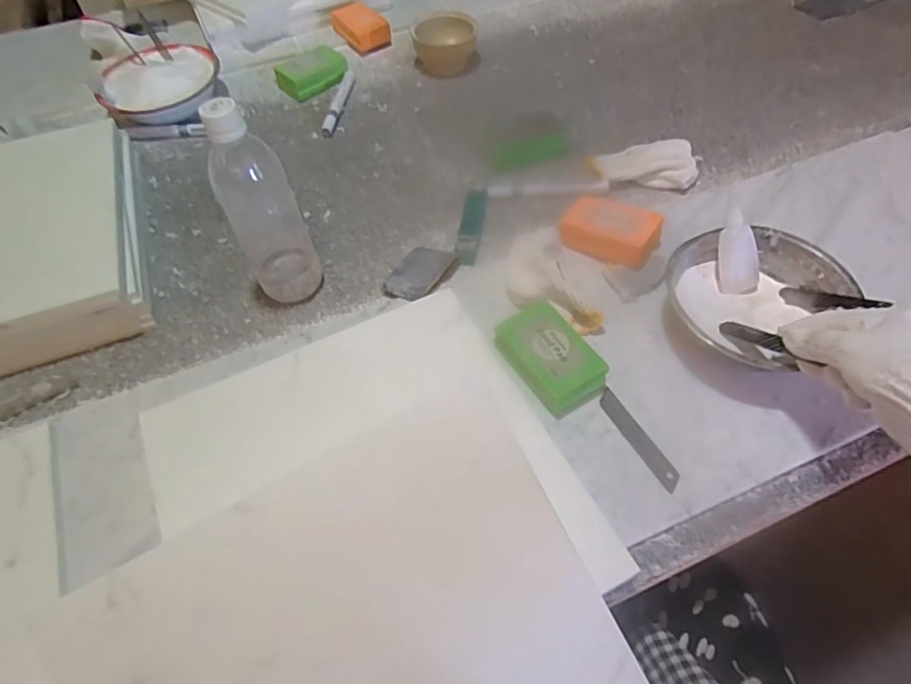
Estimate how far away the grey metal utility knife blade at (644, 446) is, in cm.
47.1
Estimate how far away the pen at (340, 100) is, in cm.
78.4
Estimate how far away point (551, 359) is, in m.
0.478
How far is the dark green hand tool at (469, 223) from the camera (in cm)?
62.9
